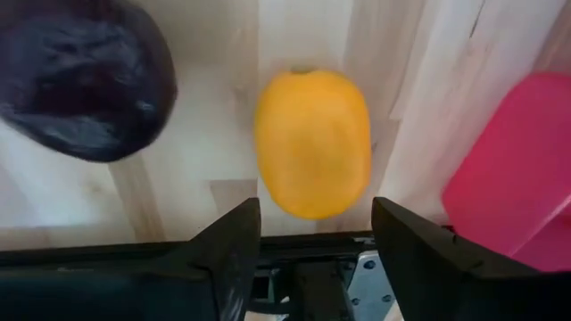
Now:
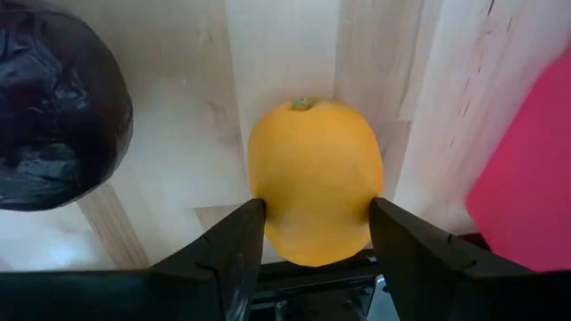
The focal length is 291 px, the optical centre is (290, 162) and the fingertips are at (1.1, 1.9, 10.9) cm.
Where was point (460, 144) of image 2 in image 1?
[440, 145]
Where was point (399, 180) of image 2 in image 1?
[386, 172]
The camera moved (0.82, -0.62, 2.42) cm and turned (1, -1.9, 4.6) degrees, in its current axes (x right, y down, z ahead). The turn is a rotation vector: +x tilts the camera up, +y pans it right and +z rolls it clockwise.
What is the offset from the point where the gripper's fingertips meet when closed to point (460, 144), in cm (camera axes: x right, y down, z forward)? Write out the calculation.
Same point in image 1: (440, 145)
Lens distortion: small
With the camera's turn undone = (440, 145) rotated by (-1, 1.9, -4.6) degrees = (451, 137)
Parallax in x = 451 - 460 = -9 px, too small to triangulate
Depth ≈ 15.4 cm
Right of the camera = (x - centre x) · depth / focal length = (460 - 290) · 15.4 / 291 = 9.0 cm
Down from the camera = (y - centre y) · depth / focal length = (144 - 162) · 15.4 / 291 = -1.0 cm
From the fingertips = (right, down, depth) - fingertips = (9.0, -1.0, 15.4) - (1.1, 1.9, 10.9) = (7.9, -2.9, 4.5) cm
If I closed now, would that point be between the fingertips? no
